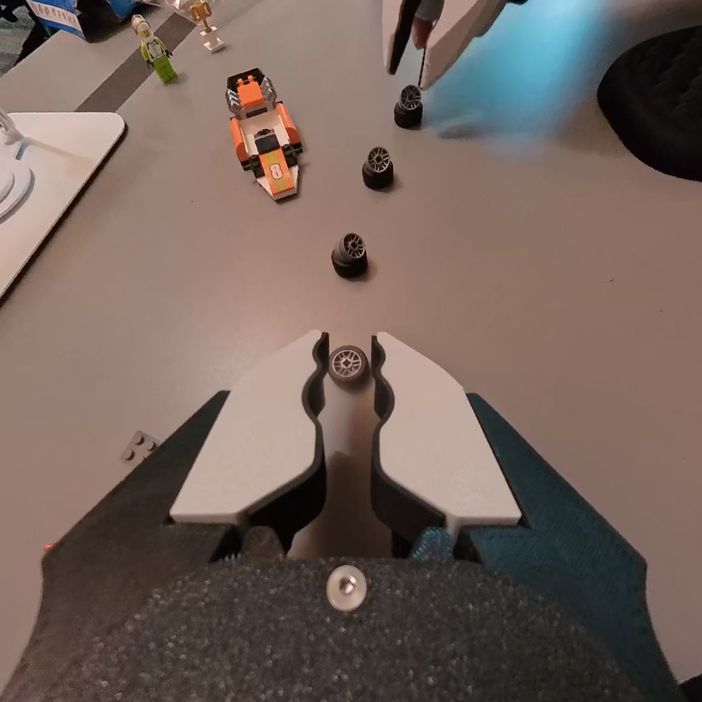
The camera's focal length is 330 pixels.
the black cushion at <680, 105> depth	20 centimeters.
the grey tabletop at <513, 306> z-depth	18 centimeters.
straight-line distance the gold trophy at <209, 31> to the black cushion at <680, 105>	39 centimeters.
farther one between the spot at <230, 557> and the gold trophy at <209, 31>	The gold trophy at <209, 31>.
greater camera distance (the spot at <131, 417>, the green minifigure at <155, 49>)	The green minifigure at <155, 49>.
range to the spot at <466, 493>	7 centimeters.
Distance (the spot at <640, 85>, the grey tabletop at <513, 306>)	17 centimeters.
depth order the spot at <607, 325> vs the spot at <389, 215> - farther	The spot at <389, 215>.
